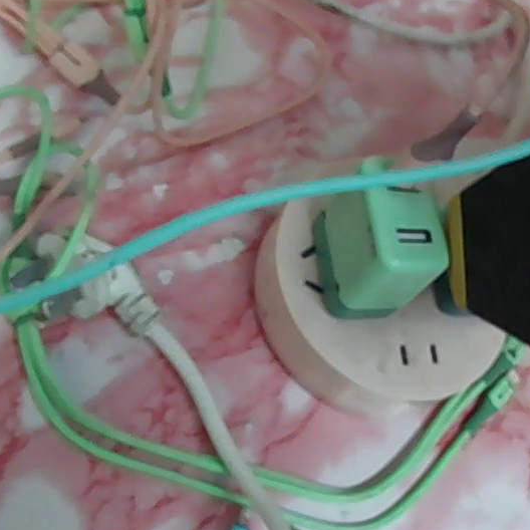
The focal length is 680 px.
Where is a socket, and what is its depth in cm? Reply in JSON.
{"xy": [414, 356], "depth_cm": 24.7}
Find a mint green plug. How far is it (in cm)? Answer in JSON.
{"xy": [382, 242], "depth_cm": 20.3}
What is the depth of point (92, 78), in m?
0.256
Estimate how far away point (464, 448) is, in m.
0.276
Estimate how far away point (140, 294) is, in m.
0.229
